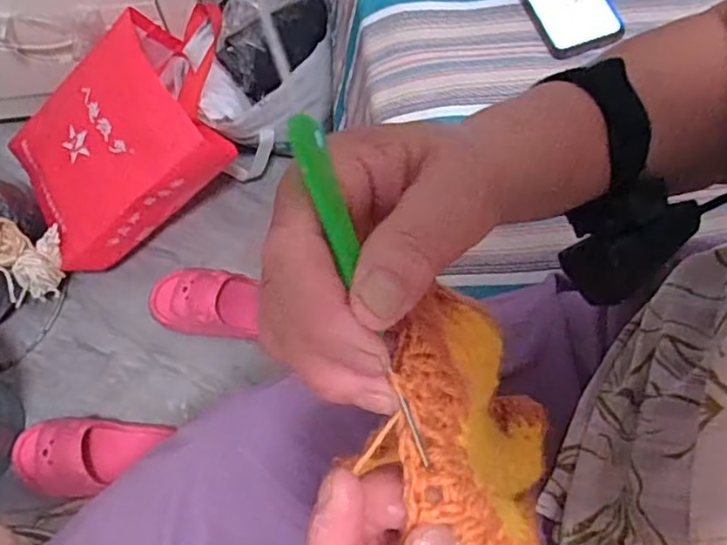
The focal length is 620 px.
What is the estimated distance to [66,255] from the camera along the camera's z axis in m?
1.000

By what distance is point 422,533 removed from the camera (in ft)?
0.561

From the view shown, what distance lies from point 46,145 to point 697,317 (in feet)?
3.226

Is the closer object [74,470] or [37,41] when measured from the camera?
[74,470]

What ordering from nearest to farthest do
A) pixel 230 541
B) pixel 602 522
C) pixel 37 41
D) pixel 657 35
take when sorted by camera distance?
pixel 657 35
pixel 602 522
pixel 230 541
pixel 37 41

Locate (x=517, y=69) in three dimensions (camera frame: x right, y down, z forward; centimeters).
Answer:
(15.0, -19.8, 60.5)

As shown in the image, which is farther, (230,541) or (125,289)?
(125,289)

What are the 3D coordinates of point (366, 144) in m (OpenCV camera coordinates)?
(0.001, -0.040, 0.193)

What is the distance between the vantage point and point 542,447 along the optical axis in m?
0.328

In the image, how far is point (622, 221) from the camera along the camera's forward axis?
0.948ft

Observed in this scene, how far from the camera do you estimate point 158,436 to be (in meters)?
0.961

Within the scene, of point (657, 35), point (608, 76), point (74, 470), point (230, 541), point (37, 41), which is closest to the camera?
point (608, 76)

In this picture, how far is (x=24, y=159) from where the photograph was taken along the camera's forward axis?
1058mm

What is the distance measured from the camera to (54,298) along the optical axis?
3.488ft

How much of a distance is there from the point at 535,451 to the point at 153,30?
3.115 ft

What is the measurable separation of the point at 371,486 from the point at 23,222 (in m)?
0.994

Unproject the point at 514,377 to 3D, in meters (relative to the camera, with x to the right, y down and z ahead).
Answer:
(0.098, 0.068, 0.403)

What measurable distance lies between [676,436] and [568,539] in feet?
0.290

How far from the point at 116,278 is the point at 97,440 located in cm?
29.9

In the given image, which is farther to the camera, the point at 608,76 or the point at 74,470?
the point at 74,470

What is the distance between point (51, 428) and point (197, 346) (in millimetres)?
246

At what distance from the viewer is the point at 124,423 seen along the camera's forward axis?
0.977m

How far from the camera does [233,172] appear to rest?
3.748ft
